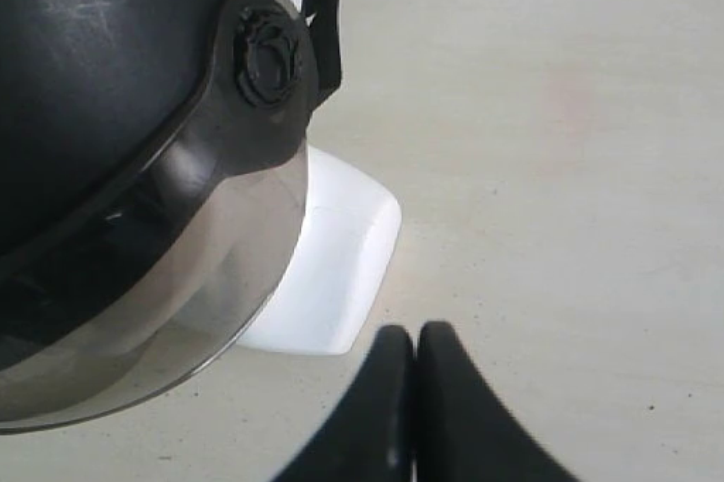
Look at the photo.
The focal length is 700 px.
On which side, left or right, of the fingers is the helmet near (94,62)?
Left
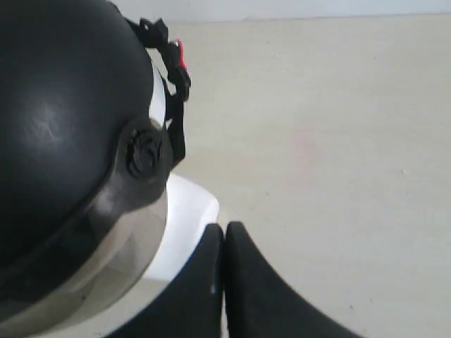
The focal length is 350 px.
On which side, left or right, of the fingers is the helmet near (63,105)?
Left
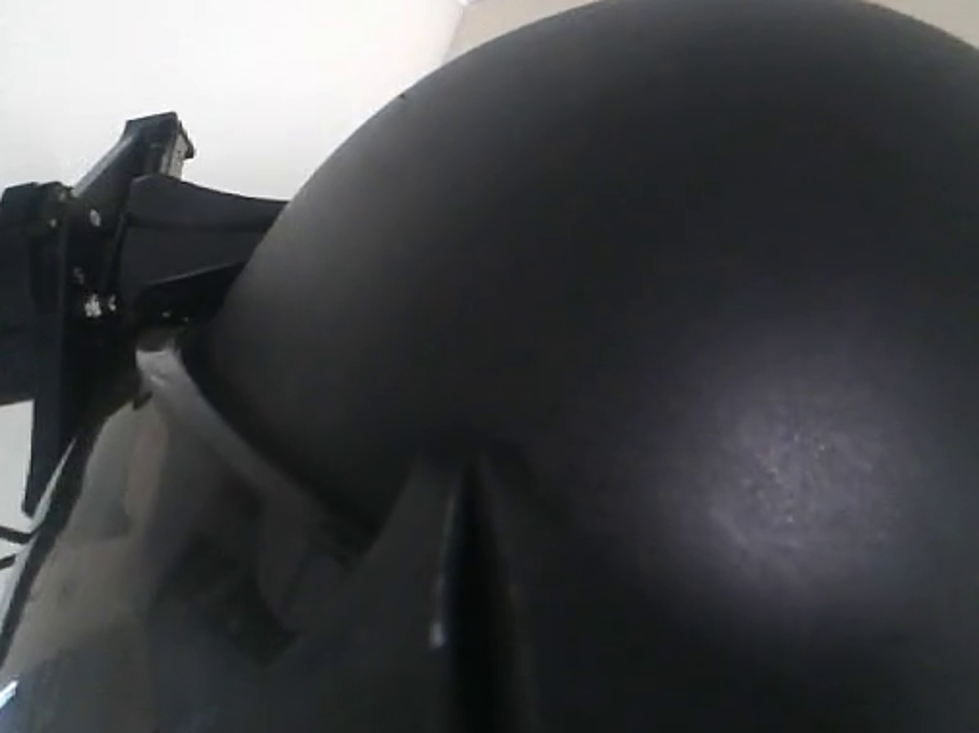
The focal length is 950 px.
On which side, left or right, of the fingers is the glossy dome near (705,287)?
Right
